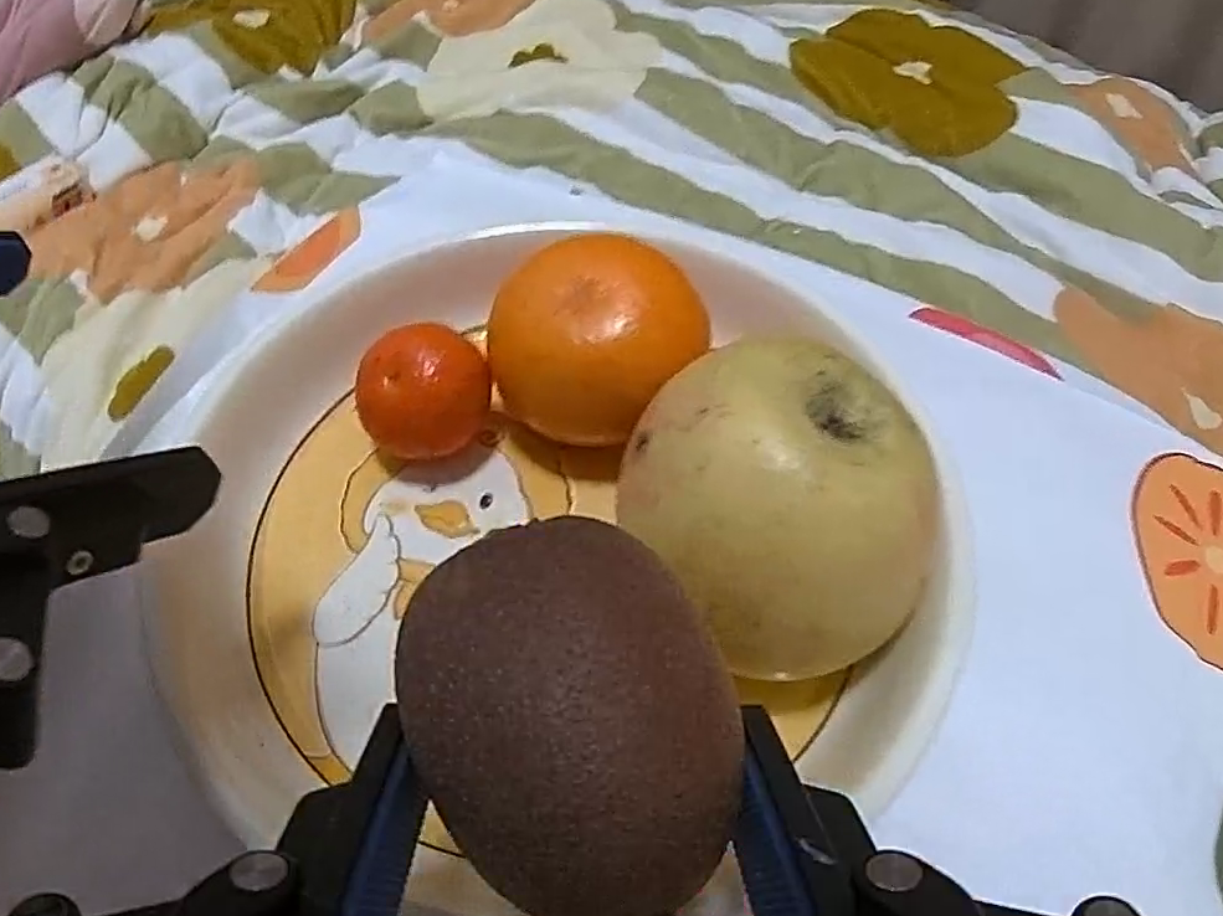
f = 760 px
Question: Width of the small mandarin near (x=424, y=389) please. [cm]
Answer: Roughly 3.6cm.

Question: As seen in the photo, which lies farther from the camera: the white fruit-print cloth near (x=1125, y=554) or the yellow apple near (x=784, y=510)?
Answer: The white fruit-print cloth.

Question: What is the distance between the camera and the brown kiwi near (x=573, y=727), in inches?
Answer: Roughly 3.6in.

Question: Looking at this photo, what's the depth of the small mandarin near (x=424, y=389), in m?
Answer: Roughly 0.186m.

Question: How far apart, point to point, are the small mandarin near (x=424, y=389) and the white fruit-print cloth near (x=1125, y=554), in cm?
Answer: Roughly 21.1cm.

